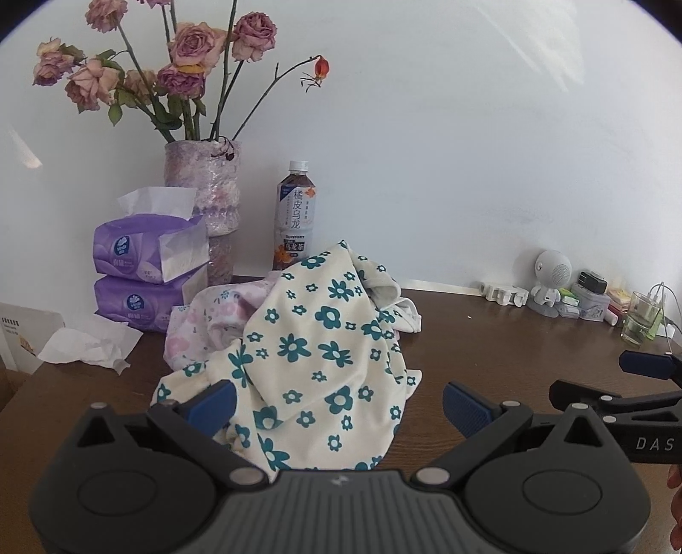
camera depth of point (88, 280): 570 millimeters
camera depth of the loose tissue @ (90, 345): 292 millimeters
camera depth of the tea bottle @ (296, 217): 476 millimeters
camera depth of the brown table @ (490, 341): 446 millimeters
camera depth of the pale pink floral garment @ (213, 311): 298 millimeters
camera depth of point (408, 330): 420 millimeters
